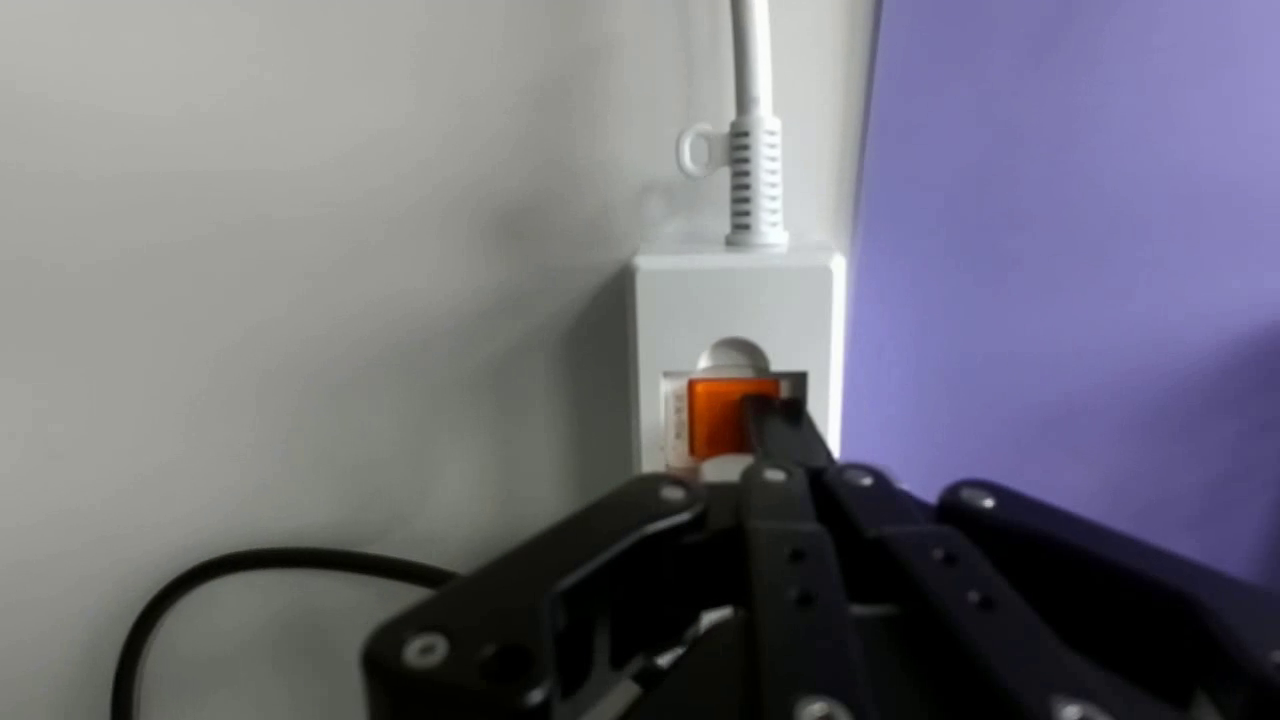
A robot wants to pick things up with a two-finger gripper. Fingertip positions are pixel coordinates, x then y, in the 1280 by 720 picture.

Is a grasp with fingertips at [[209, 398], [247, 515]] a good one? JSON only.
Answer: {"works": false, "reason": "misses"}

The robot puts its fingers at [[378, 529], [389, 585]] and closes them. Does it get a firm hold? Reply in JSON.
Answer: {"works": true}

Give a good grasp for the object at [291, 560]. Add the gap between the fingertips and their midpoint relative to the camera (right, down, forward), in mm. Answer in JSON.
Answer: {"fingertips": [[340, 517], [355, 594]], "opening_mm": 29, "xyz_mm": [-100, 65, 247]}

